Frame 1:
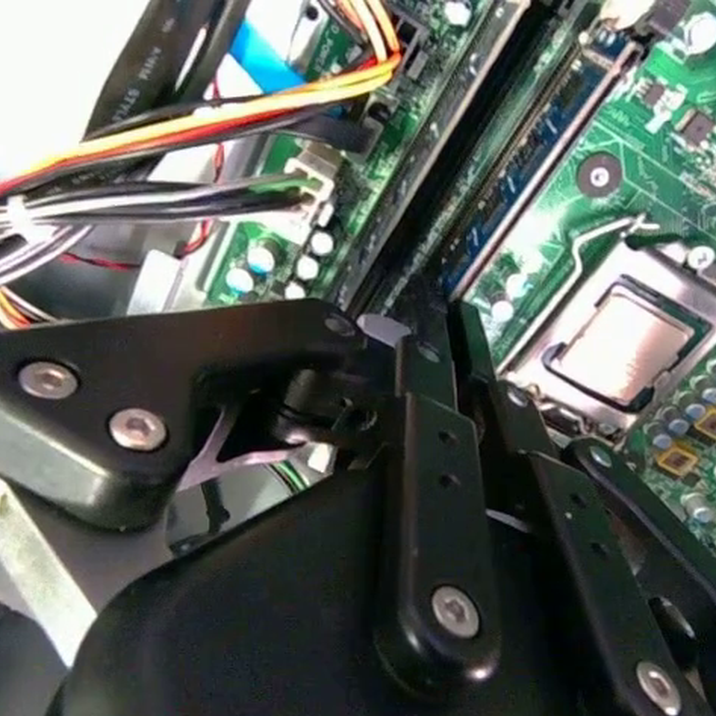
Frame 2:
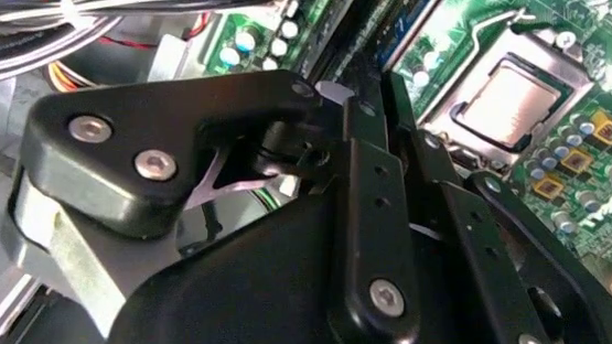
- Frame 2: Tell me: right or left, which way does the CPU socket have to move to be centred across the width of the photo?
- left
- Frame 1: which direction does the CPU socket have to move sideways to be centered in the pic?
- left
